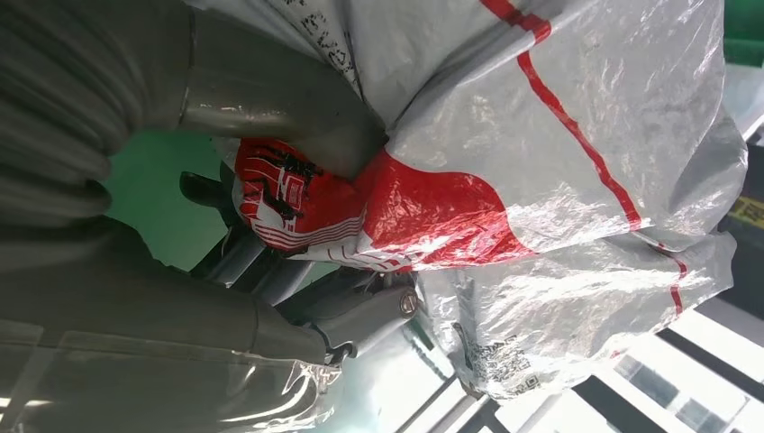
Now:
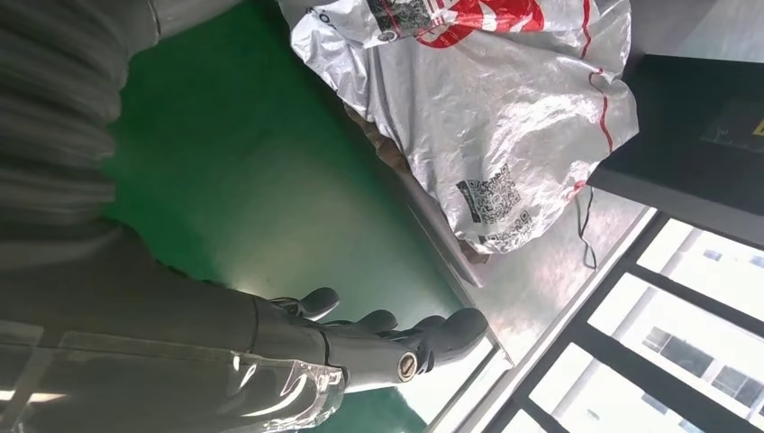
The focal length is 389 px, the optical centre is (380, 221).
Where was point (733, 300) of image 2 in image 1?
[701, 341]
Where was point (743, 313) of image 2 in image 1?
[709, 354]
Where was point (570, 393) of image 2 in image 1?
[535, 417]
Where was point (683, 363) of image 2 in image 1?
[647, 398]
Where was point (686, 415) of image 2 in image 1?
out of view
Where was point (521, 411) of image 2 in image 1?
[485, 431]
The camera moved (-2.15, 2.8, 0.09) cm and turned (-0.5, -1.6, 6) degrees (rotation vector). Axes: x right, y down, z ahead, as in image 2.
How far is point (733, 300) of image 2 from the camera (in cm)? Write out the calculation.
In image 1: (701, 341)
Lens distortion: small
With the camera's turn undone = (701, 341) rotated by (0.5, 1.6, -6) degrees = (730, 305)
Shift in y = 305 − 300 = 5 px, too small to triangulate
Depth by eye ≈ 275.2 cm
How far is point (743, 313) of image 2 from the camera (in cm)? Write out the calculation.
In image 1: (709, 354)
Lens distortion: small
With the camera's turn undone = (709, 354) rotated by (0.5, 1.6, -6) degrees = (740, 317)
Shift in y = 317 − 313 = 4 px, too small to triangulate
Depth by eye ≈ 267.0 cm
